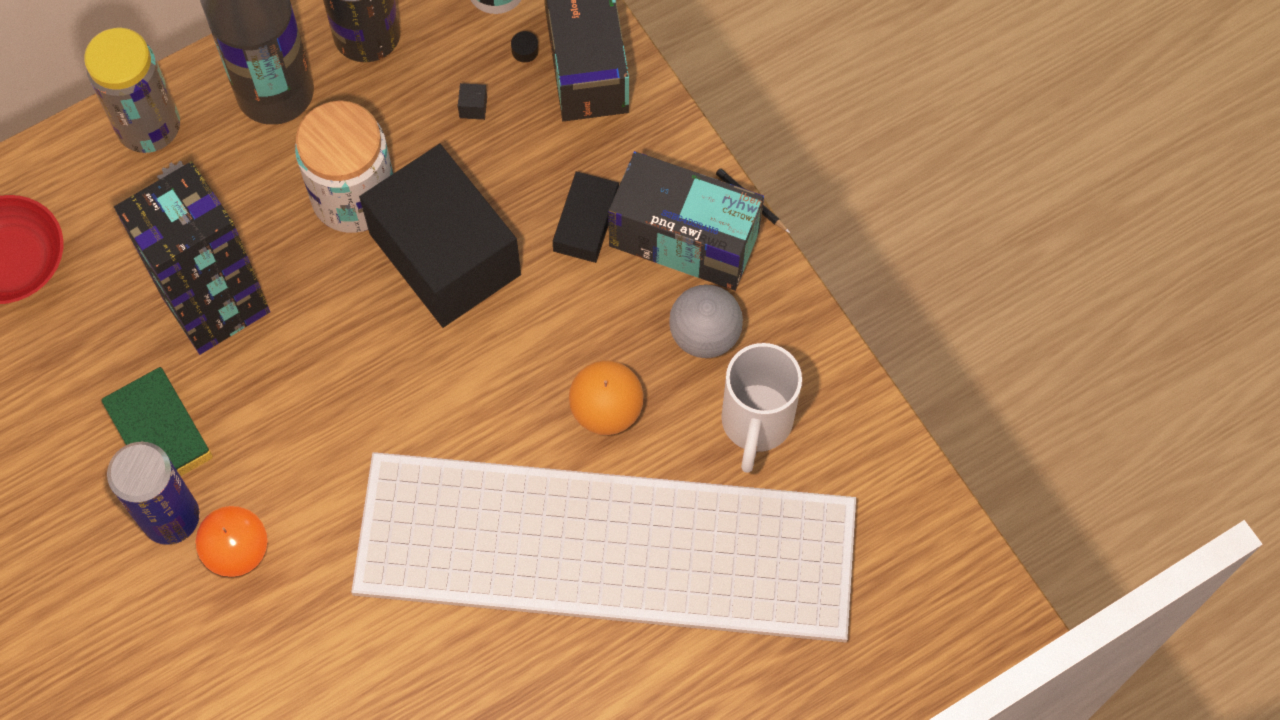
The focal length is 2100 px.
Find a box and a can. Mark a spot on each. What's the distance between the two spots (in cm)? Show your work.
Box: at (441, 235), depth ≈ 188.0 cm
Can: at (153, 493), depth ≈ 174.0 cm
Difference across the image ≈ 31.7 cm
Depth difference = 188.0 - 174.0 = 14.0 cm
Straight-line distance = sqrt(difference across the image^2 + depth difference^2) = sqrt(31.7^2 + 14.0^2) = 34.7 cm
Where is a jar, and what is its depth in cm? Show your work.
Position in the image: (132, 90)
Edges: (102, 104), (161, 75)
Size in the image = sqrt((161 - 102)^2 + (104 - 75)^2) = 66 px
Actual size ≈ 6.0 cm
Depth = focal length * actual size / size in the image = 2100 * 6.0 / 66 = 190.9 cm
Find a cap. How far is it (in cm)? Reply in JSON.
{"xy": [524, 46], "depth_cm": 202.8}
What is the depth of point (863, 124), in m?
2.72
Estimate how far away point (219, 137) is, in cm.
200.8
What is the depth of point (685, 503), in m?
1.86
